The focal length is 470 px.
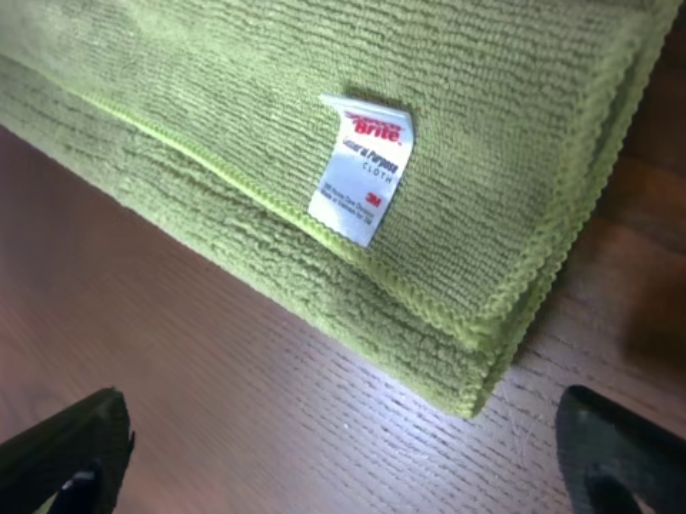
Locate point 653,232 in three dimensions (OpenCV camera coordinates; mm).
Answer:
(66, -5, 99)

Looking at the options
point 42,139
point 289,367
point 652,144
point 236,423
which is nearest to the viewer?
point 652,144

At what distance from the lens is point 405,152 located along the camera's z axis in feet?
0.363

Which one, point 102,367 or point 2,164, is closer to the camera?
point 102,367

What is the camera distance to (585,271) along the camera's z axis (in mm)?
108

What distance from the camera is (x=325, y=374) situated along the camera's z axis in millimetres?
157

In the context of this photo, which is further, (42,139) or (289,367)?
(42,139)

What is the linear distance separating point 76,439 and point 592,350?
109 mm

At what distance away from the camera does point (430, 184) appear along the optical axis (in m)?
0.110

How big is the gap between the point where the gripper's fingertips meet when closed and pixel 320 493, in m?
0.090

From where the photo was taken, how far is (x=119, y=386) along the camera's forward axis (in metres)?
0.238

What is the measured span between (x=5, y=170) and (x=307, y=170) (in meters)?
0.240

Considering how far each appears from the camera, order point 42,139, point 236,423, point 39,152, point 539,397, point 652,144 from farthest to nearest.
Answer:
point 39,152 > point 42,139 > point 236,423 > point 539,397 > point 652,144

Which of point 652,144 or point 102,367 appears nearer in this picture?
point 652,144

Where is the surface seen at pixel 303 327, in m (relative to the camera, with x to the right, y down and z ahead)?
(-0.014, 0.024, 0.159)

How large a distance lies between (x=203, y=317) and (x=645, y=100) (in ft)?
0.531

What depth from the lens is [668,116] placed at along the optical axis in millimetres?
94

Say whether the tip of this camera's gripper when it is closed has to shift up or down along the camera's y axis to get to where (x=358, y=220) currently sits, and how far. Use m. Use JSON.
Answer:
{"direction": "up", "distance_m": 0.044}

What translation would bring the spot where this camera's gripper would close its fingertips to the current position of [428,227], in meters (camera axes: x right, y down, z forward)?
(0.022, -0.041, 0.018)

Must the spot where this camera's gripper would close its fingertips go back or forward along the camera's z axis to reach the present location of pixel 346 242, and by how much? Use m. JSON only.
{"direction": "forward", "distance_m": 0.030}

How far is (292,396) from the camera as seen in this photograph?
168 millimetres

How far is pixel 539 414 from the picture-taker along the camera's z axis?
12.0 centimetres

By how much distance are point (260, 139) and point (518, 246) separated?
0.265ft

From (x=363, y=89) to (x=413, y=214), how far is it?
0.033 metres

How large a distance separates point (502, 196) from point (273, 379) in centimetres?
11.0

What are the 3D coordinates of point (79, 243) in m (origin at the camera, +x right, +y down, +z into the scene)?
(-0.136, -0.007, 0.236)

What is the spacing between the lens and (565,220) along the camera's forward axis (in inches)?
3.82
